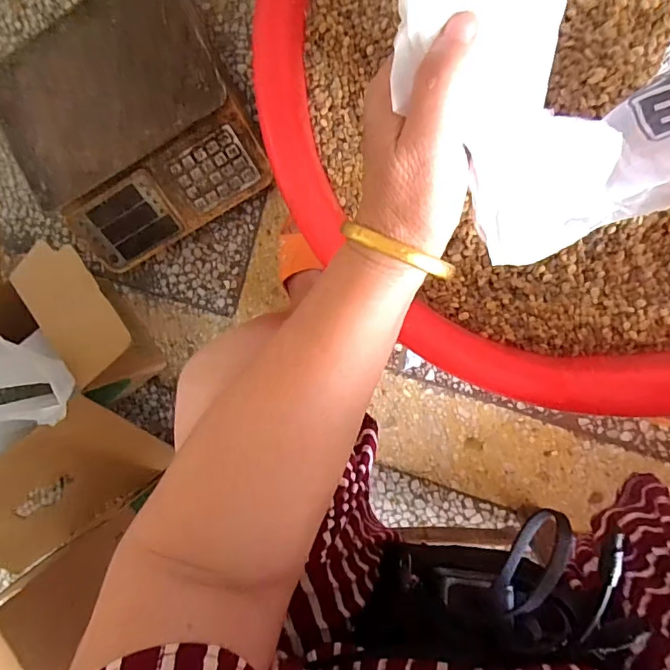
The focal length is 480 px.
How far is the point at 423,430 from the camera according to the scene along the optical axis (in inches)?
30.72

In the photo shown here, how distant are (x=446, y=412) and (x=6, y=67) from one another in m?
0.855

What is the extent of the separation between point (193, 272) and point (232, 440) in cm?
61.0

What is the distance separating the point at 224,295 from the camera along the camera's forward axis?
801 mm

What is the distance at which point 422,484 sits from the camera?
0.791 metres

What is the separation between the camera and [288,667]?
0.281 metres

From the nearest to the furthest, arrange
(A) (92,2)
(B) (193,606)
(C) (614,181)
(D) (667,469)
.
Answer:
(B) (193,606)
(C) (614,181)
(A) (92,2)
(D) (667,469)

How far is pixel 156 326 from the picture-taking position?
824 mm

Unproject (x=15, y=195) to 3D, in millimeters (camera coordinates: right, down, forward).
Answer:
(-575, -251, 834)

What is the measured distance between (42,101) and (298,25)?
1.712 feet

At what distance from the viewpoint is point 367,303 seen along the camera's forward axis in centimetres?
23.2

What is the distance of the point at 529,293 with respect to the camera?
0.424m

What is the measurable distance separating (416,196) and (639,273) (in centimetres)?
31.6

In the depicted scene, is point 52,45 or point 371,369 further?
point 52,45

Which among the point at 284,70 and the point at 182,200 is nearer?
the point at 284,70

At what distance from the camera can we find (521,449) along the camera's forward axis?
0.762 m

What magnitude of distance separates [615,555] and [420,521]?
21.77 inches

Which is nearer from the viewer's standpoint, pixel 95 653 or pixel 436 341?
pixel 95 653

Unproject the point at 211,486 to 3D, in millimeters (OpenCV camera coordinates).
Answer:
(-64, 78, 247)

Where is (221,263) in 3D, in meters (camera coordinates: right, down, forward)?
(-0.192, -0.121, 0.795)

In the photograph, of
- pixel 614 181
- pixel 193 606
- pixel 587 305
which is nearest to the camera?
pixel 193 606

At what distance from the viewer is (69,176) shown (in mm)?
699

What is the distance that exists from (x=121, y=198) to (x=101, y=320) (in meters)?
0.250
